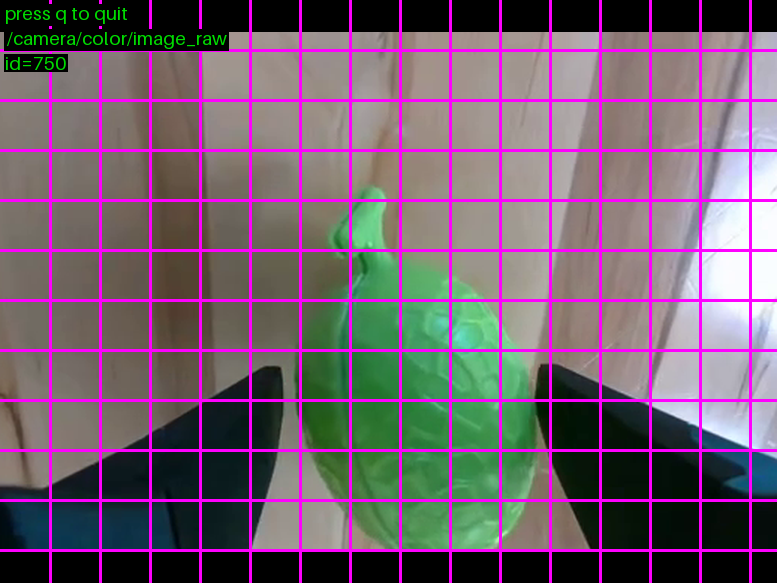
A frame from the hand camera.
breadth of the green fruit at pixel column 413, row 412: 59 mm
